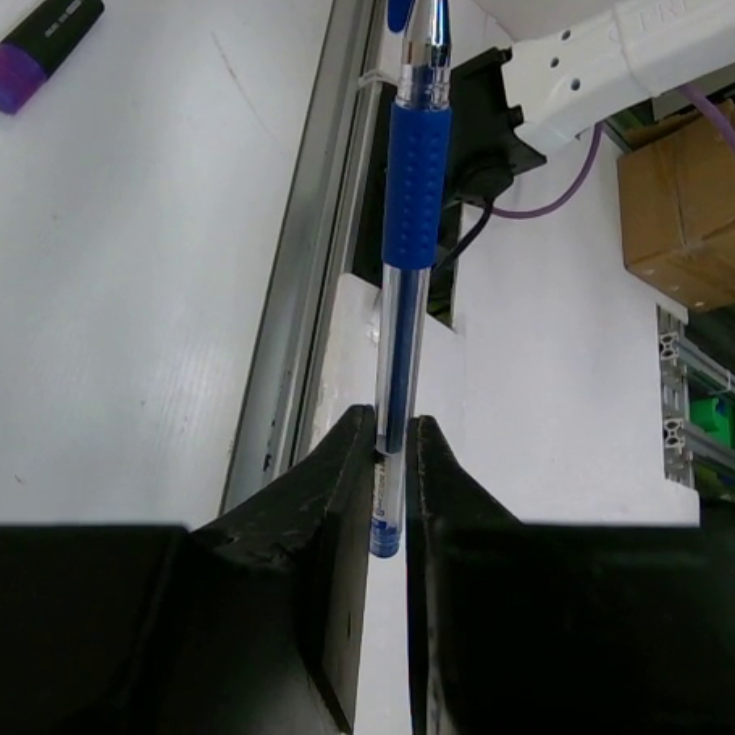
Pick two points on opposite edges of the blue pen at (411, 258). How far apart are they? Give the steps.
True span ≈ 1.0 cm
Endpoints: (382, 255), (434, 261)
Span in the image = √((434 - 382)² + (261 - 255)²) = 52 px
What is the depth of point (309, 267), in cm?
48.4
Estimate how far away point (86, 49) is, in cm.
39.2
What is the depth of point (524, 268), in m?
0.670
